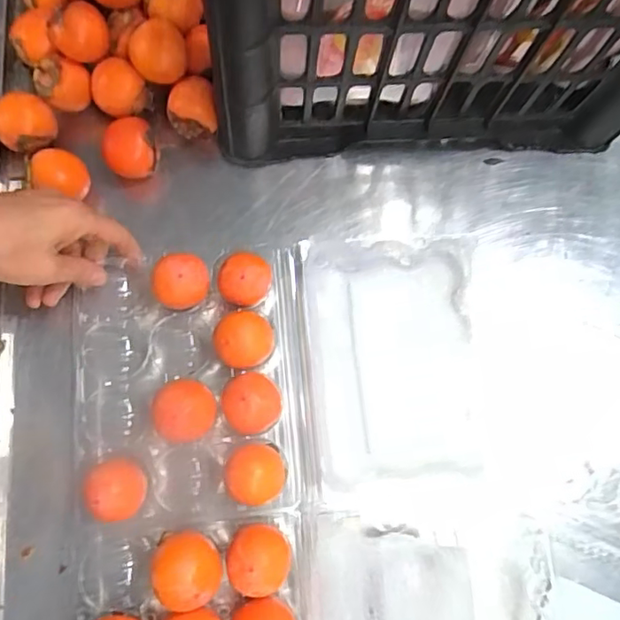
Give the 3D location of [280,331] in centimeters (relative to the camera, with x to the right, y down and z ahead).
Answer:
(-2.3, 1.7, 45.5)

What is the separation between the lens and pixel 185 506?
1.321ft

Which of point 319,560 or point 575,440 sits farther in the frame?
point 575,440

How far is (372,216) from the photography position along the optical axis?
0.475 metres

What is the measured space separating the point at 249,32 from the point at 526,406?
0.336 metres

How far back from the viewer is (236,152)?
1.564 feet

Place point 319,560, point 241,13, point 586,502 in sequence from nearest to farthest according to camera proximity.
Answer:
point 241,13
point 319,560
point 586,502

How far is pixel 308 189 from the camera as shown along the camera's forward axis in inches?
18.98

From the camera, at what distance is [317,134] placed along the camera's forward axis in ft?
1.566

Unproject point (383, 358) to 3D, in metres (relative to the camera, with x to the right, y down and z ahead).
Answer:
(0.057, 0.038, 0.456)

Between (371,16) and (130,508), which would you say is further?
(130,508)

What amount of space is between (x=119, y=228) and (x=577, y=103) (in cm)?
37.3

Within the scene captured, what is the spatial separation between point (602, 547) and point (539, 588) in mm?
57

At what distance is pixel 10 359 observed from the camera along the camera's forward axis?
44.1 centimetres

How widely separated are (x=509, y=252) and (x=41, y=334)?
0.378m

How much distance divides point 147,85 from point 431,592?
1.386 ft

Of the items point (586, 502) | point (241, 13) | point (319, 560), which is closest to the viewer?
point (241, 13)

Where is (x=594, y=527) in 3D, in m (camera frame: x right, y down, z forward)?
(0.214, 0.163, 0.436)

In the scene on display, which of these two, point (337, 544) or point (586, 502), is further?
point (586, 502)

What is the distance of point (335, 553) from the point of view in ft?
1.256

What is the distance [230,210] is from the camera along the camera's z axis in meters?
0.471

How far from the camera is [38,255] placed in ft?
1.206

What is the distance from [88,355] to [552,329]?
360 mm
